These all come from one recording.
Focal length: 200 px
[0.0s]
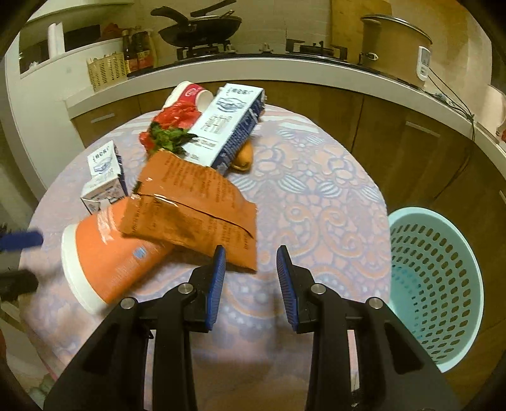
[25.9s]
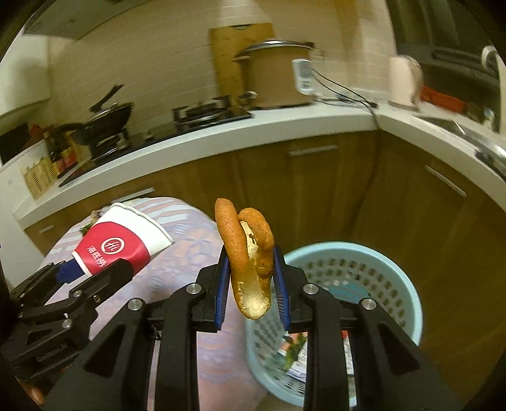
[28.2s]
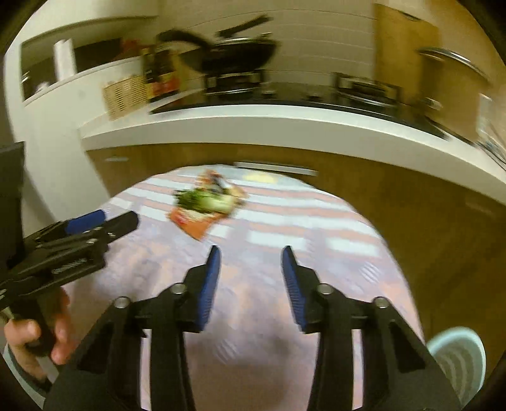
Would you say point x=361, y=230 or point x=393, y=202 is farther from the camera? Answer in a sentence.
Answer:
Given point x=361, y=230 and point x=393, y=202, the farther one from the lens is point x=393, y=202.
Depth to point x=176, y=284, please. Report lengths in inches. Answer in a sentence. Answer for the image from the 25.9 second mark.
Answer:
Point x=176, y=284 lies at roughly 9.4in from the camera.
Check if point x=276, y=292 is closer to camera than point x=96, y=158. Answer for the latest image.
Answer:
Yes.
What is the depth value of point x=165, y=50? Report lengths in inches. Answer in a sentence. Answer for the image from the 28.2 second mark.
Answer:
Point x=165, y=50 appears at a camera distance of 24.2in.
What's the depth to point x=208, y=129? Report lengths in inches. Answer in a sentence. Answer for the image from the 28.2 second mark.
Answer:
The picture puts point x=208, y=129 at a depth of 12.6in.
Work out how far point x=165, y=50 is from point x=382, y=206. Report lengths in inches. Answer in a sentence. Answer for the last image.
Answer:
The direct distance between point x=165, y=50 and point x=382, y=206 works out to 40.0in.
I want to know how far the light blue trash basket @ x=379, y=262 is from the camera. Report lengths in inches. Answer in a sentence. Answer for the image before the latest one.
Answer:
In camera coordinates, the light blue trash basket @ x=379, y=262 has a depth of 10.5in.
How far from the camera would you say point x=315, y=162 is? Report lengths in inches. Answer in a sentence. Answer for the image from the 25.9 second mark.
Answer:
The distance from the camera to point x=315, y=162 is 20.1in.
